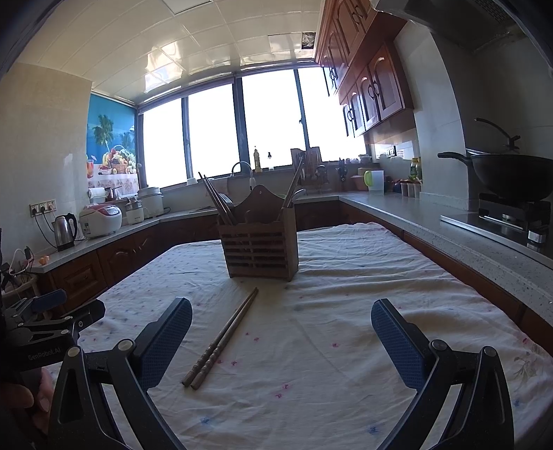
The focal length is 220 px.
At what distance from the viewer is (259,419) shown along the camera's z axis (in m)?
0.127

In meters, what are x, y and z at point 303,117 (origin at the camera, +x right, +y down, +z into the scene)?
(0.278, -1.133, 2.069)

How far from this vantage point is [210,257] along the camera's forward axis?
607mm

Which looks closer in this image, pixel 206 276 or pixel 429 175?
pixel 206 276

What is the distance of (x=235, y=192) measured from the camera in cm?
205.4

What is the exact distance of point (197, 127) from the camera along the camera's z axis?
7.164 ft

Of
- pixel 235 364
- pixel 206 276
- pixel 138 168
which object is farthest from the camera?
pixel 138 168

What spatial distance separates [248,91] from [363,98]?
1.351 m

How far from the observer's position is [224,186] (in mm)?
2060

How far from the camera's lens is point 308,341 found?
22.8 centimetres

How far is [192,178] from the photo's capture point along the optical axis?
217.1 centimetres

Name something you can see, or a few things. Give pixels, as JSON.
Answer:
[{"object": "wok", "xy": [513, 176]}]

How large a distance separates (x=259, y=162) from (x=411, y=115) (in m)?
1.439

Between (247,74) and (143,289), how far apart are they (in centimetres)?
241.1

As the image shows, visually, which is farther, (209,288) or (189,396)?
(209,288)

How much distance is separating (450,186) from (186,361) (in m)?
0.963

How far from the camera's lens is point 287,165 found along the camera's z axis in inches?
83.76

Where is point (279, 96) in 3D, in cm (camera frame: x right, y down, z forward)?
(2.5, -139.7, 205.4)
